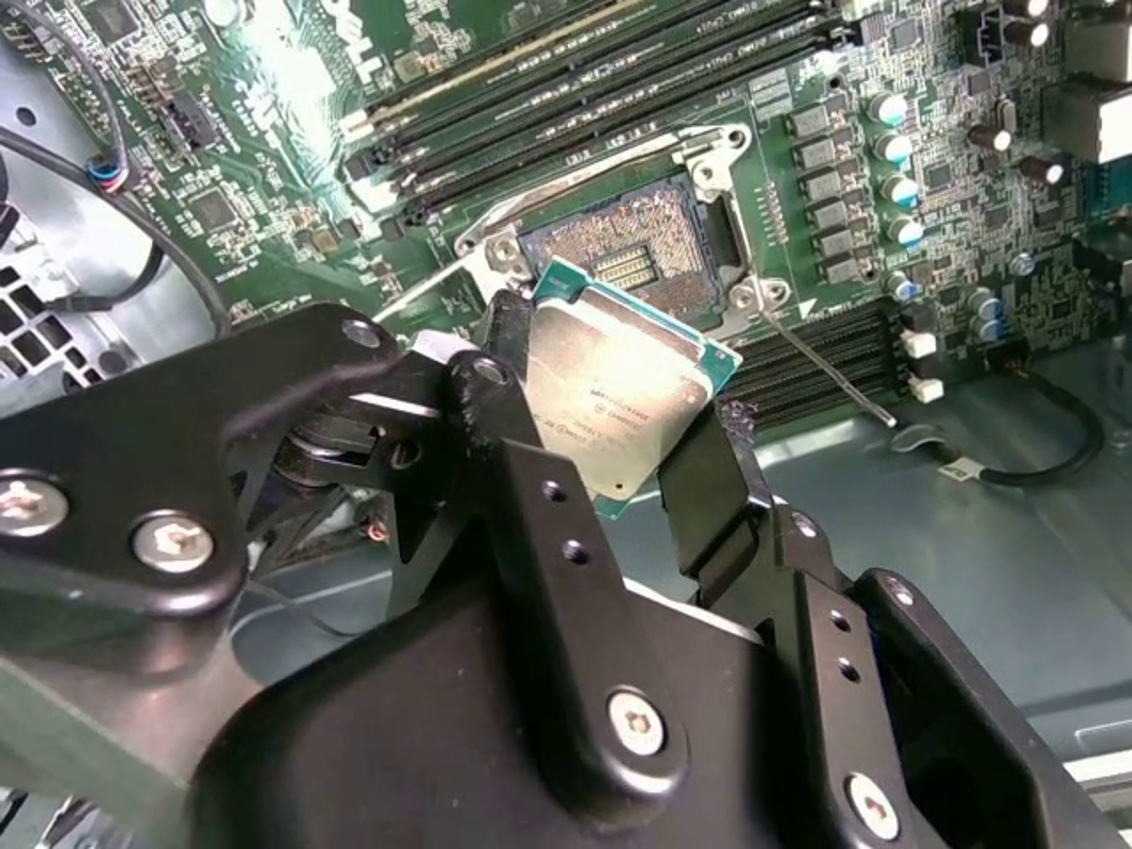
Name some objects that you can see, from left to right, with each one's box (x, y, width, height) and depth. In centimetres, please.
1. black cable: [0, 126, 232, 212]; 24.1 cm
2. black cable: [44, 242, 120, 71]; 25.8 cm
3. green motherboard: [44, 0, 1088, 394]; 22.4 cm
4. black RAM slot: [382, 0, 393, 152]; 20.3 cm
5. black RAM slot: [398, 25, 439, 201]; 21.7 cm
6. black RAM slot: [402, 5, 412, 168]; 20.6 cm
7. metal CPU socket: [527, 260, 214, 256]; 14.9 cm
8. black RAM slot: [725, 301, 179, 127]; 27.0 cm
9. silver cylindrical capacitor: [867, 92, 42, 35]; 21.0 cm
10. silver cylindrical capacitor: [874, 133, 40, 33]; 21.6 cm
11. silver cylindrical capacitor: [968, 288, 35, 34]; 24.3 cm
12. silver cylindrical capacitor: [969, 317, 36, 26]; 24.8 cm
13. black cable: [978, 366, 127, 122]; 22.1 cm

